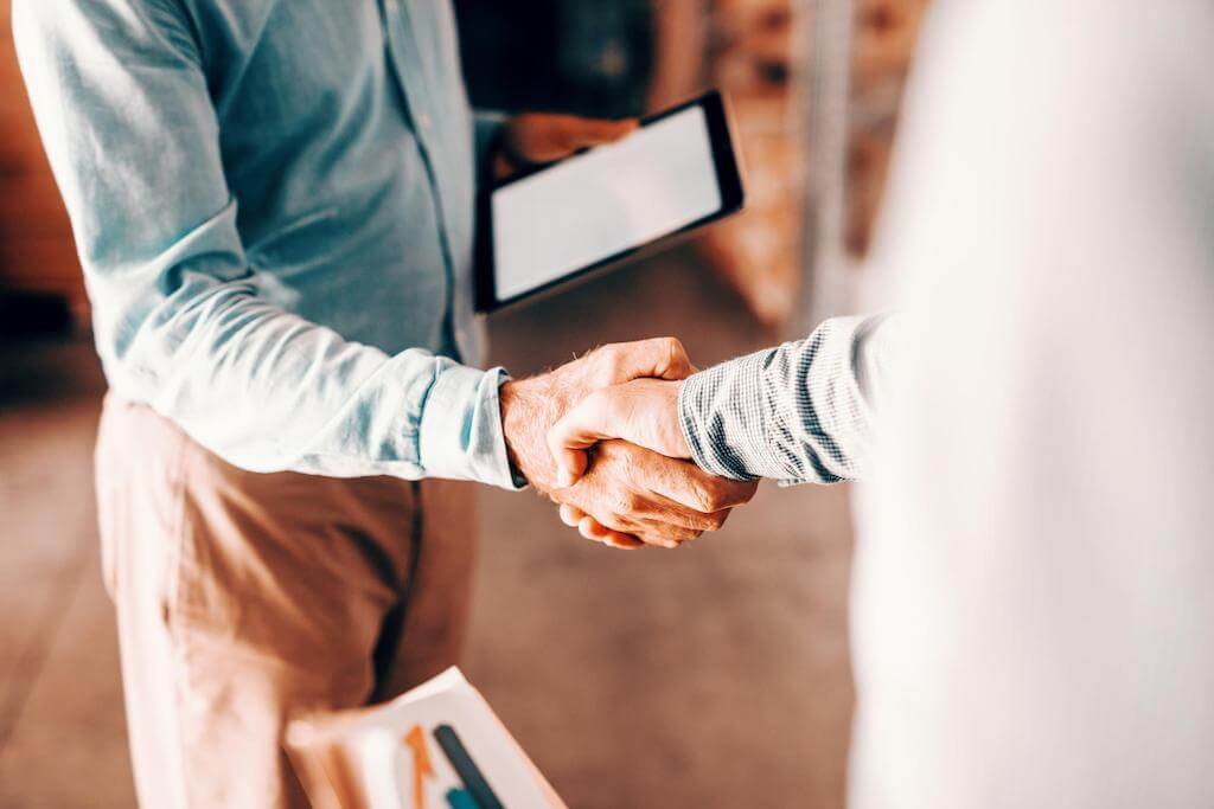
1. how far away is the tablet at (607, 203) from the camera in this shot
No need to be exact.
107 cm
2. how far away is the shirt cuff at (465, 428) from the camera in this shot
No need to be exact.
81 cm
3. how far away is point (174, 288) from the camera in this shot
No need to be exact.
83 cm
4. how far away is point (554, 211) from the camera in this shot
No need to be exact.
109 cm
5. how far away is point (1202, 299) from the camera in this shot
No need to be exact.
49 cm
